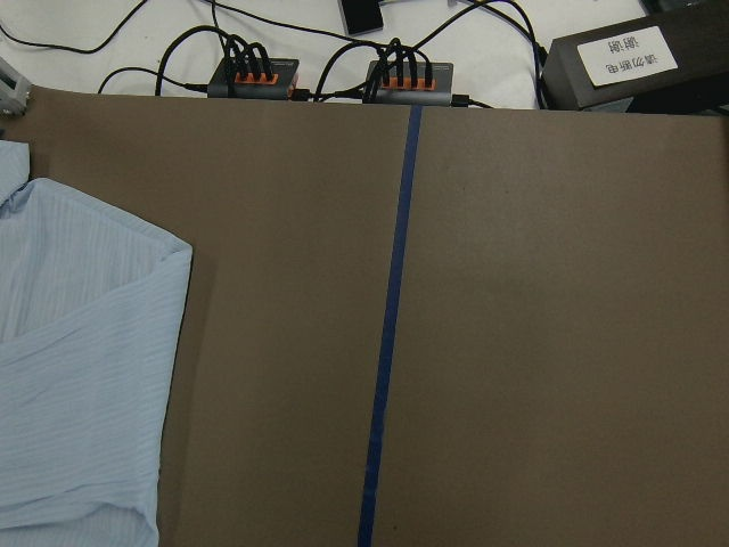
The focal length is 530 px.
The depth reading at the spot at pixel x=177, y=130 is 19.2 in.
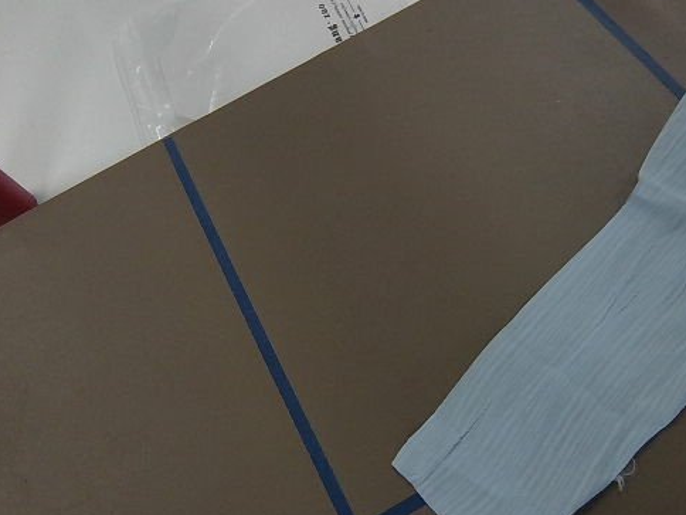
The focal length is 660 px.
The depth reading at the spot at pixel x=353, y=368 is 19.7 in.
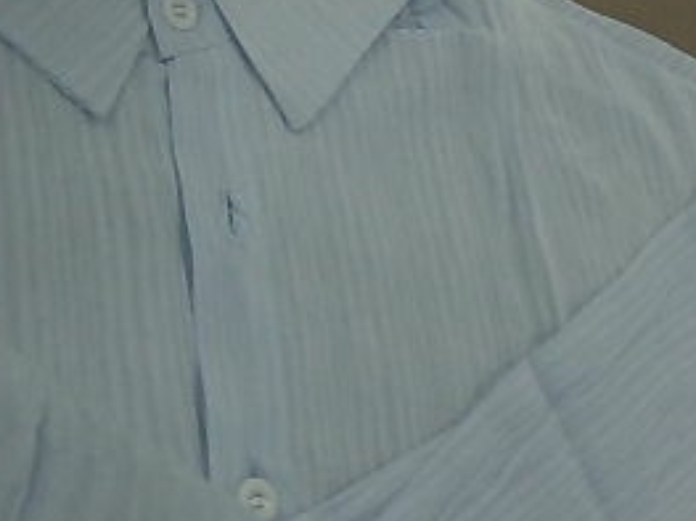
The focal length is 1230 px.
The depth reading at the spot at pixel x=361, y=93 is 15.8 in.
